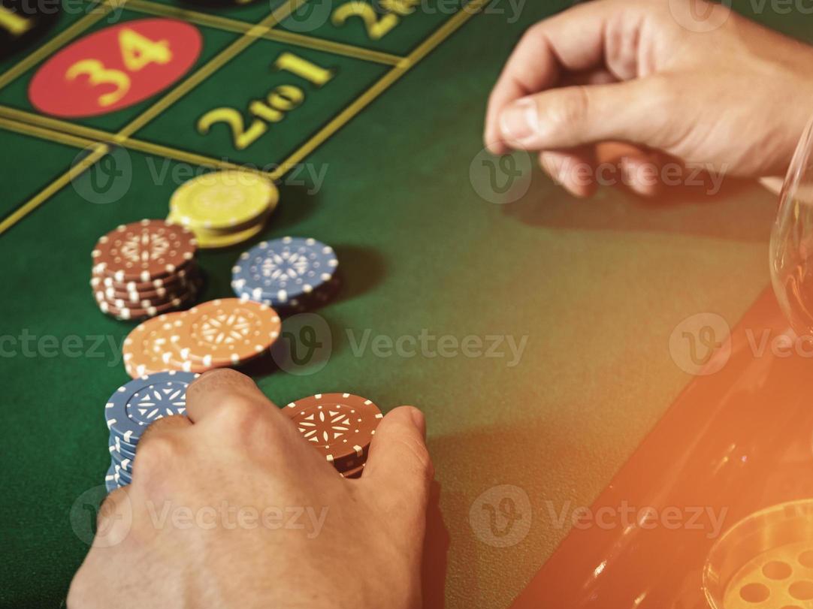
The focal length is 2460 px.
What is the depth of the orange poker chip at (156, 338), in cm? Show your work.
Edges: (183, 311), (131, 378)
Physical size ≈ 2.9 cm
Apparent size = √((183 - 131)² + (378 - 311)²) = 85 px
Distance from the camera = focal length · physical size / apparent size = 2460 · 2.9 / 85 = 83.9 cm
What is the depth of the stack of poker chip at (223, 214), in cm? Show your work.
Edges: (168, 204), (278, 204)
Physical size ≈ 4.0 cm
Apparent size = 278 - 168 = 110 px
Distance from the camera = focal length · physical size / apparent size = 2460 · 4.0 / 110 = 89.5 cm
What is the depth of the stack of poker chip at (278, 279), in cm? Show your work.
Edges: (231, 274), (337, 274)
Physical size ≈ 3.7 cm
Apparent size = 337 - 231 = 106 px
Distance from the camera = focal length · physical size / apparent size = 2460 · 3.7 / 106 = 85.9 cm
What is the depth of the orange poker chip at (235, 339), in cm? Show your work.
Edges: (178, 343), (281, 324)
Physical size ≈ 3.6 cm
Apparent size = √((281 - 178)² + (343 - 324)²) = 105 px
Distance from the camera = focal length · physical size / apparent size = 2460 · 3.6 / 105 = 84.3 cm
